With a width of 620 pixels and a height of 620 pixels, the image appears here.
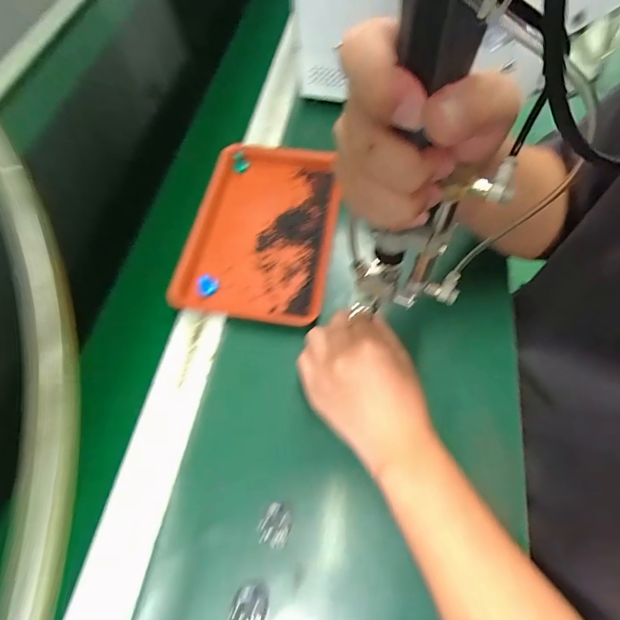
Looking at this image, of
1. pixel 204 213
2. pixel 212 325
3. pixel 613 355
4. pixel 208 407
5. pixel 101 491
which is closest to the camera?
pixel 613 355

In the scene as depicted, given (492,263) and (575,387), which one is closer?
(575,387)

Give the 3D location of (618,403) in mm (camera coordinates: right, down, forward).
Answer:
(206, 62, 238)

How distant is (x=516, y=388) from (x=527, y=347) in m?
0.041

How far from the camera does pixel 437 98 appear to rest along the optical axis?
14.1 cm

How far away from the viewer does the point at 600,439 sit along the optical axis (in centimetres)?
24.5

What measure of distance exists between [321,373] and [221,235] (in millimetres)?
218

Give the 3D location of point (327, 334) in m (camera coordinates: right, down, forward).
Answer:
(0.015, 0.021, 0.309)

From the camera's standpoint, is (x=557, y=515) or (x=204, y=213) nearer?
(x=557, y=515)

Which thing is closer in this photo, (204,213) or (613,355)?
(613,355)

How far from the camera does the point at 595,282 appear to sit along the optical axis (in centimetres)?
26.8

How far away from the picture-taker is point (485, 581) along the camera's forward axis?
0.232 m

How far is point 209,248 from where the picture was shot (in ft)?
1.340

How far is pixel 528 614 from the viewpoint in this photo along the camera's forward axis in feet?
0.723

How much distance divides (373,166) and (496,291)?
25.9 cm

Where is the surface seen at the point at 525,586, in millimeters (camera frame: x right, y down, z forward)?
(137, 176, 227)

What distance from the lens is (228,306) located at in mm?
372

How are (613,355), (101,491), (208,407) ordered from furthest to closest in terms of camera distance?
(101,491), (208,407), (613,355)

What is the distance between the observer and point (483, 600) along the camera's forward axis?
22.9cm

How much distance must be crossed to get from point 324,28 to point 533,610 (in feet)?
2.004

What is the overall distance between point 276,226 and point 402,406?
0.842 ft

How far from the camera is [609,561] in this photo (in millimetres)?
219

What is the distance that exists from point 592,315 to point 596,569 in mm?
169
